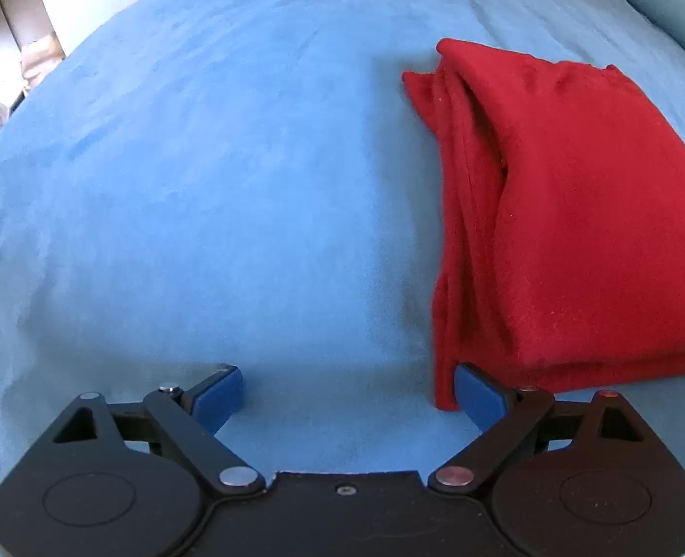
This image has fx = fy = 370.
**Question:** Point to a blue bedspread.
**Answer:** (203,191)

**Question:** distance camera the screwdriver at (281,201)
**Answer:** not found

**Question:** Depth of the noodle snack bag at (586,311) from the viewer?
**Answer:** no noodle snack bag in view

